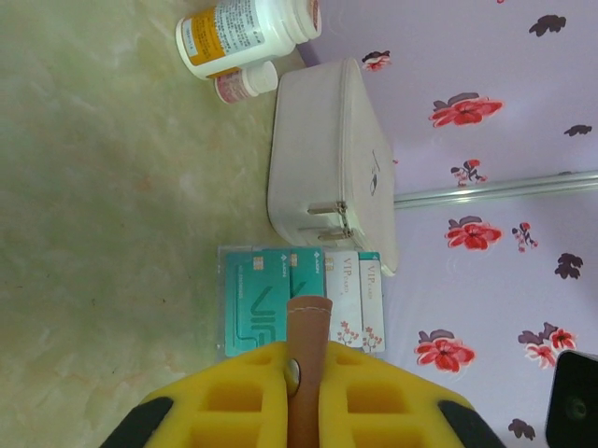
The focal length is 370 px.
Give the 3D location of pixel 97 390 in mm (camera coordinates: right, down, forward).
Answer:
(-110, 91, 199)

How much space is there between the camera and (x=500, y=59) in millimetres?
542

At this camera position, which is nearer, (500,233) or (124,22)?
(124,22)

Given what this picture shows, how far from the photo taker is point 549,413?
147 millimetres

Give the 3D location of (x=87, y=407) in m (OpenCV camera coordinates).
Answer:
(-0.112, 0.097, 0.192)

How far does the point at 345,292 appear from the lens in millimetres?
334

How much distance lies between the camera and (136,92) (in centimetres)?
24.4

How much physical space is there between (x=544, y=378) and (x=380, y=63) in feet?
2.145

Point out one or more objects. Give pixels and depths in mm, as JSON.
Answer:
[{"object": "white zippered box", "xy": [313, 149], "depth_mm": 388}]

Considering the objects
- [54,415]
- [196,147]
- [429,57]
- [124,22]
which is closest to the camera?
[54,415]

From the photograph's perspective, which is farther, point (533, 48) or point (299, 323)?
point (533, 48)

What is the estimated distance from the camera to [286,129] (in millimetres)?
415

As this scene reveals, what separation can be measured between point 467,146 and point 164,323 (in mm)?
687

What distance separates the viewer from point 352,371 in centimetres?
7.1

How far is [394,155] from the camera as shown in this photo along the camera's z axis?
0.779 m

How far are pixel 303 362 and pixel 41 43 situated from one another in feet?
0.708

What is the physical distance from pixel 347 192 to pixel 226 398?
304 mm

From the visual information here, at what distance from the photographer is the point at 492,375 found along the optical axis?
0.726 m
